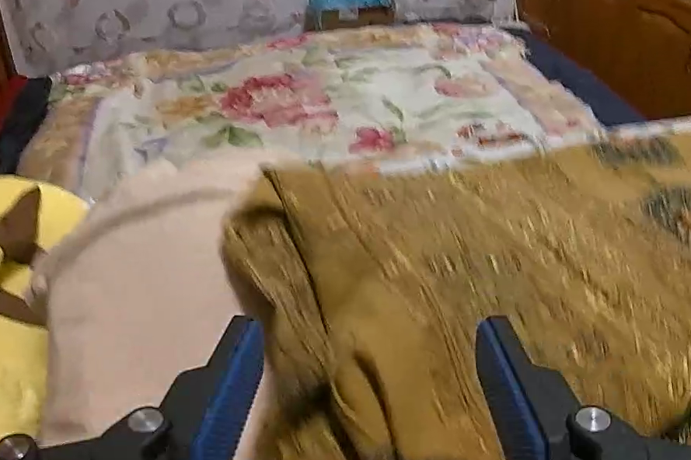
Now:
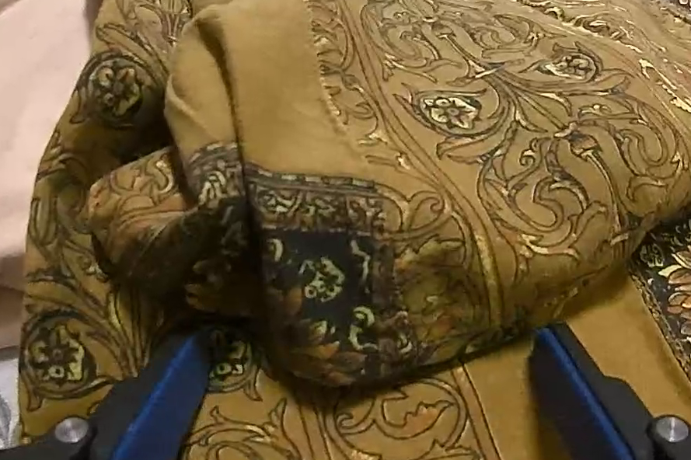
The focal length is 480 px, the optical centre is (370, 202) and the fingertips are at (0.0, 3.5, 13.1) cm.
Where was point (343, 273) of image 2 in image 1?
out of view
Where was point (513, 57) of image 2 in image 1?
[549, 340]
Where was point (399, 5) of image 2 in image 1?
[473, 297]
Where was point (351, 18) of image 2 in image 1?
[445, 325]
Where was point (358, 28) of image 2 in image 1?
[449, 333]
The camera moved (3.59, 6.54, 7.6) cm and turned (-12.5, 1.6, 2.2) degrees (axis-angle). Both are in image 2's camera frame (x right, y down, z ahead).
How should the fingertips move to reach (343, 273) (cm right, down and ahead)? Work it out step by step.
Same point in image 1: out of view, so can't triangulate
Depth by eye ~ 9.8 cm
Right of the camera = (x - centre x) * depth / focal length = (343 - 370) * 9.8 / 480 = -0.6 cm
Down from the camera = (y - centre y) * depth / focal length = (273 - 202) * 9.8 / 480 = 1.4 cm
From the fingertips = (right, down, depth) - fingertips = (-0.6, 1.4, 9.8) - (0.0, 3.5, 13.1) = (-0.6, -2.1, -3.3) cm
Would the fingertips close on that exact spot? no
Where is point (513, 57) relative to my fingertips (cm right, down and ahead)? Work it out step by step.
Same point in image 1: (549, 340)
Lens distortion: too large to triangulate
Depth by eye ~ 14.8 cm
Right of the camera ~ 4.7 cm
Down from the camera ~ -4.8 cm
From the fingertips = (right, down, depth) - fingertips = (4.7, -4.8, 14.8) - (0.0, 3.5, 13.1) = (4.7, -8.3, 1.7) cm
Would the fingertips close on that exact spot? no
